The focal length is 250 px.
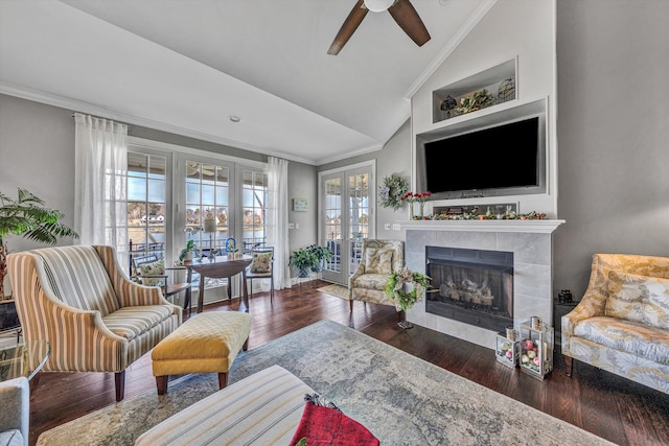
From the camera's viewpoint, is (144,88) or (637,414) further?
(144,88)

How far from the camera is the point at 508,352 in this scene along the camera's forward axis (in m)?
2.09

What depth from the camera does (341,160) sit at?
15.7 feet

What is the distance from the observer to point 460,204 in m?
2.71

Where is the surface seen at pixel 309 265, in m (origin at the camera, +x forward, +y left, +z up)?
(4.72, 0.47, -0.81)

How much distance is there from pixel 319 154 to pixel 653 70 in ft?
13.1

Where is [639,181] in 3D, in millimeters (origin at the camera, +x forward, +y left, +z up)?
(2180, -2670, 366)

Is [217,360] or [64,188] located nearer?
[217,360]

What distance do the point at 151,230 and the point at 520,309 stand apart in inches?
168

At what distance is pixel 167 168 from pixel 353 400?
354cm

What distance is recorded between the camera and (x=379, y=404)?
164 cm

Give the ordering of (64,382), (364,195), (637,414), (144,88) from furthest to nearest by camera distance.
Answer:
1. (364,195)
2. (144,88)
3. (64,382)
4. (637,414)

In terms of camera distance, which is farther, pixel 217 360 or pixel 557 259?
pixel 557 259

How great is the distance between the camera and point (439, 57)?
2.72 meters

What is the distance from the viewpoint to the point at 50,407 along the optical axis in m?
1.63

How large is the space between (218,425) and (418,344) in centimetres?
202

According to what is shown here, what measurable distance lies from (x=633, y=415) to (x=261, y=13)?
3.63 metres

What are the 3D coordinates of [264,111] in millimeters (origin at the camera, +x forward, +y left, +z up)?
(2951, 825, 1327)

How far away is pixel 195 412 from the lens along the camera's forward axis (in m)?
1.06

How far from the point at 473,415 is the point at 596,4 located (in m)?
3.72

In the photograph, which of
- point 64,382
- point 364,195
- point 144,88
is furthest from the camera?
point 364,195

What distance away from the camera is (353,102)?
2.92 meters

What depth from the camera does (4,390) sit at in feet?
3.26
